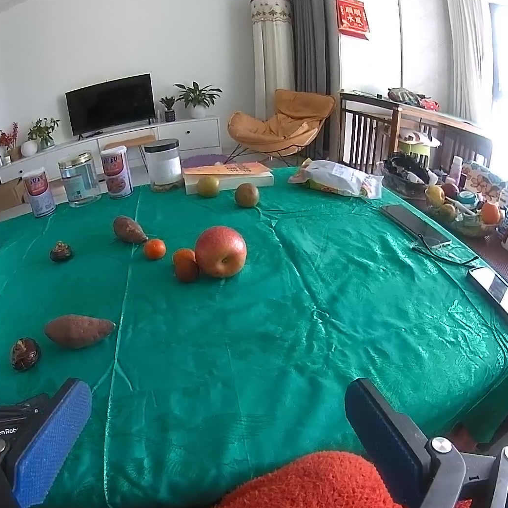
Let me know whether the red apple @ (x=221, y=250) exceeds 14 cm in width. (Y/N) N
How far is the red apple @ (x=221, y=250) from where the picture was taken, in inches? 14.4 in or so.
